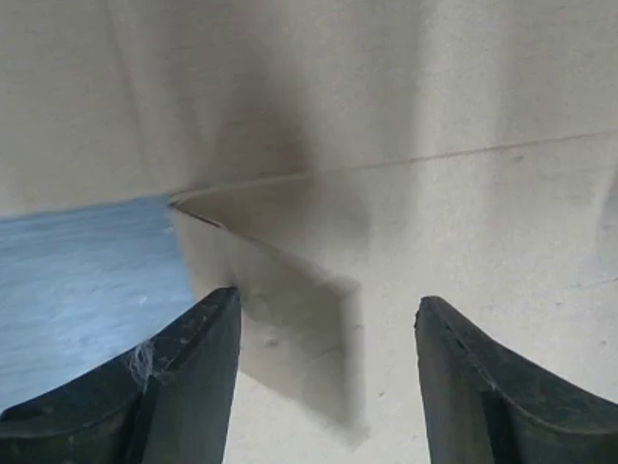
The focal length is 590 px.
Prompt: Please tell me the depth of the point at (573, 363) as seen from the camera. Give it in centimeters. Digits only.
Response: 22.9

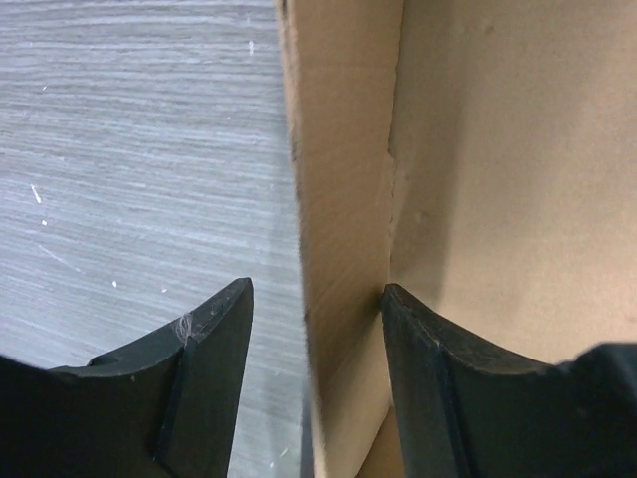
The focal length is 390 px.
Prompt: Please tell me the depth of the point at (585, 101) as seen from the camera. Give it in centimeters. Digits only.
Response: 11.4

